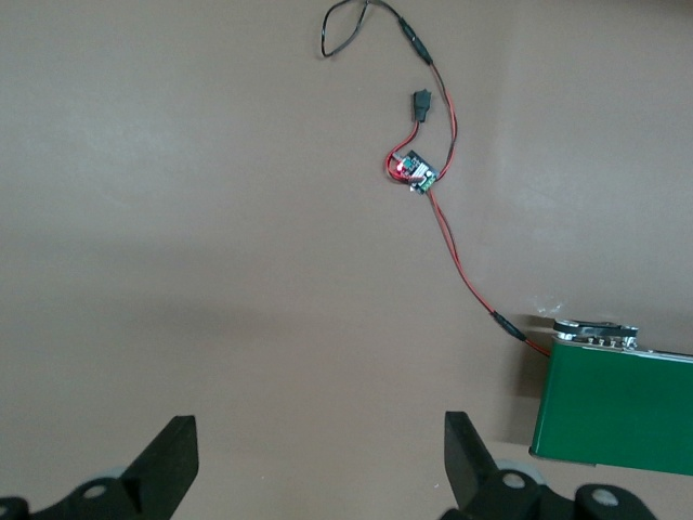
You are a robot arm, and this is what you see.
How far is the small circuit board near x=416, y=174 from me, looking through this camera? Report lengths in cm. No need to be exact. About 54 cm.
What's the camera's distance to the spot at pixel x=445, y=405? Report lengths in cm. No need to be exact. About 59 cm.
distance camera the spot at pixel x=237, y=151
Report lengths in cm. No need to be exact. About 55 cm.
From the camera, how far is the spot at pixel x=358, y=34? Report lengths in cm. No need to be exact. About 53 cm.
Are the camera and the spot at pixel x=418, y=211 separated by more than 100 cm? No.
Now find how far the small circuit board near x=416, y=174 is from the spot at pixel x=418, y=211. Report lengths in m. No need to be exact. About 0.05 m.
